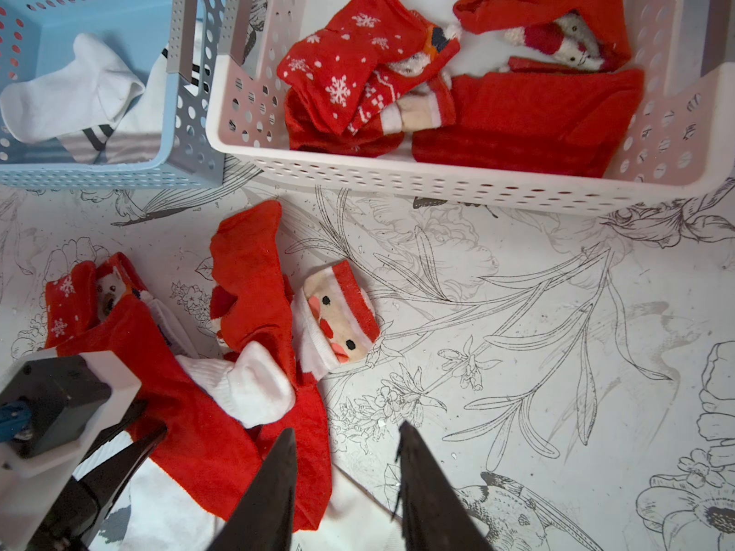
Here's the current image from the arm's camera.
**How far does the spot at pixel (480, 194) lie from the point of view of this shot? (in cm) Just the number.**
22.8

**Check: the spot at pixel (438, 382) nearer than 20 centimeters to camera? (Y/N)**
N

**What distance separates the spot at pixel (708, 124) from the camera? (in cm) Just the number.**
16.4

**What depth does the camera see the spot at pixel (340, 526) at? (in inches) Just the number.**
10.1

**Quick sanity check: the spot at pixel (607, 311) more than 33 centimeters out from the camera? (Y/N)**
N

